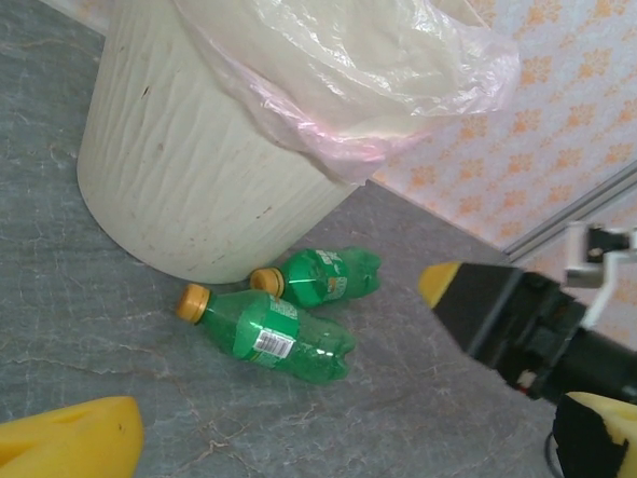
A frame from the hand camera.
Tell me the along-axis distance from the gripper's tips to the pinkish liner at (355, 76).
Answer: 17.6 centimeters.
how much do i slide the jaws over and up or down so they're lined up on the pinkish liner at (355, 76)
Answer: 0.4 centimeters to the right, 6.2 centimeters up.
